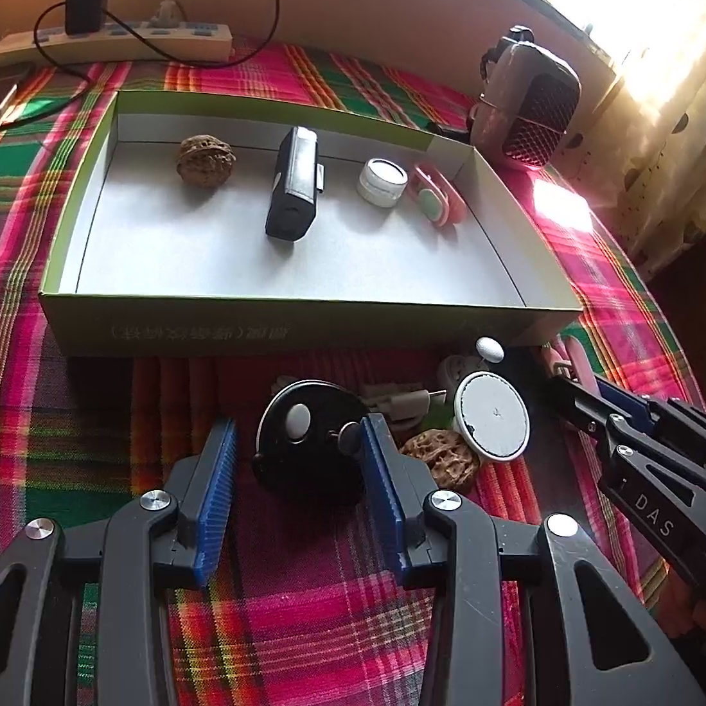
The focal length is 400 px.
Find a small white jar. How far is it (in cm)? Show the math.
Position in the image: (382, 182)
Edge pixels: (360, 173), (403, 193)
Size in pixels = √((403 − 360)² + (193 − 173)²) = 47 px
Physical size ≈ 2.7 cm
Depth = focal length × physical size / size in pixels = 400 × 2.7 / 47 = 23.0 cm
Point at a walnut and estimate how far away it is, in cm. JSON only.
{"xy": [205, 159], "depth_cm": 17.5}
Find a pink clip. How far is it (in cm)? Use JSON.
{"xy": [437, 201], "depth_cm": 21.9}
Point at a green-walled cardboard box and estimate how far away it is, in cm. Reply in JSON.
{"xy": [311, 325], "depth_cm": 13.2}
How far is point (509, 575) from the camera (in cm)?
6.2
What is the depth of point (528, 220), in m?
0.204
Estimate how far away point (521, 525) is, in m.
0.070
